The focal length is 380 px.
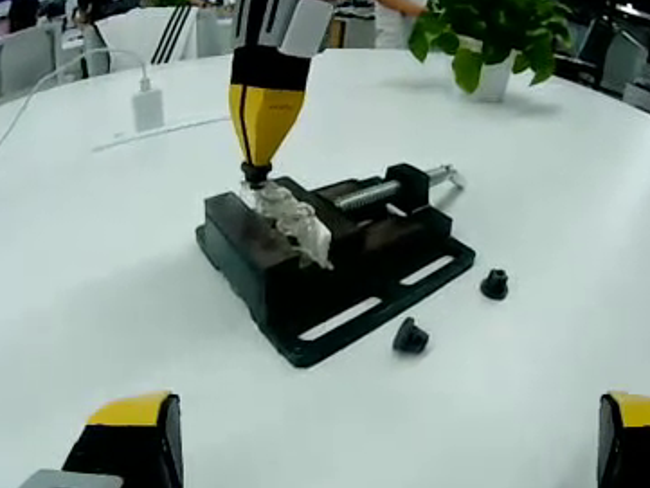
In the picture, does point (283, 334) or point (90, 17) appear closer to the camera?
point (283, 334)

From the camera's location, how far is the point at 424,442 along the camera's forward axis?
0.14 m

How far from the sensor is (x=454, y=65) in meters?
0.66

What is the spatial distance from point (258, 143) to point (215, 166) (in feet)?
0.60

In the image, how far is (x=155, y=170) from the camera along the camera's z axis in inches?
13.80

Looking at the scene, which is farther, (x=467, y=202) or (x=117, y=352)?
(x=467, y=202)

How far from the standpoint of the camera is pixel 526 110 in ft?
2.24

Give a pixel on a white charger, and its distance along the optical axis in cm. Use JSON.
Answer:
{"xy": [144, 108], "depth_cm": 42.0}

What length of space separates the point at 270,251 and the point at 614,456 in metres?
0.16

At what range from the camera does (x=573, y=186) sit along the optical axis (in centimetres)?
38.0

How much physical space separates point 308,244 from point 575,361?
0.16 m

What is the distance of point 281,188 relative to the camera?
217 mm

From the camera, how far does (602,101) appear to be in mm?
1086

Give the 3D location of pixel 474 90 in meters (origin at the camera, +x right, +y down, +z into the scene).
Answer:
(0.286, -0.304, 0.665)

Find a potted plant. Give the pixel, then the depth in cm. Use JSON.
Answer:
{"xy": [487, 24], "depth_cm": 59.6}

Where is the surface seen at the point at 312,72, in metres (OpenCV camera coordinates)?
(-0.037, -0.378, 0.789)

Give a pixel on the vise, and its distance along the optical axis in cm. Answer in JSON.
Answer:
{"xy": [335, 253], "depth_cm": 19.8}

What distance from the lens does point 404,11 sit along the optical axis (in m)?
1.34

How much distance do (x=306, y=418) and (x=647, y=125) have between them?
4.606 ft

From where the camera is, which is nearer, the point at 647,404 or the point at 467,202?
the point at 647,404
